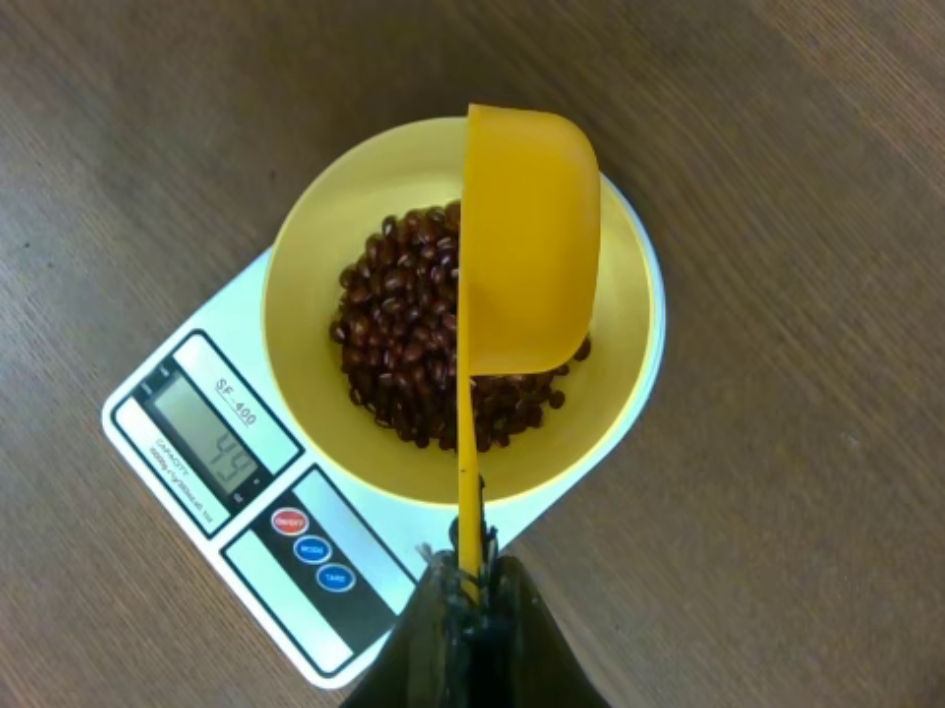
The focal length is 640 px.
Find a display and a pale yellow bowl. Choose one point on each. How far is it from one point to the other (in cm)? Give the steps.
Display: pixel (209, 441), depth: about 25.8 cm
Pale yellow bowl: pixel (394, 176), depth: about 21.6 cm
Offset across the image: about 12.6 cm
Depth offset = 25.8 - 21.6 = 4.2 cm
Straight-line distance = sqrt(offset across the image^2 + depth offset^2) = sqrt(12.6^2 + 4.2^2) = 13.3 cm
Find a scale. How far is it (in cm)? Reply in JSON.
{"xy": [306, 539], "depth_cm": 25.3}
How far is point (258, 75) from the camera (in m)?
0.291
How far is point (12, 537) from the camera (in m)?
0.276
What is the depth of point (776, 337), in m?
0.274
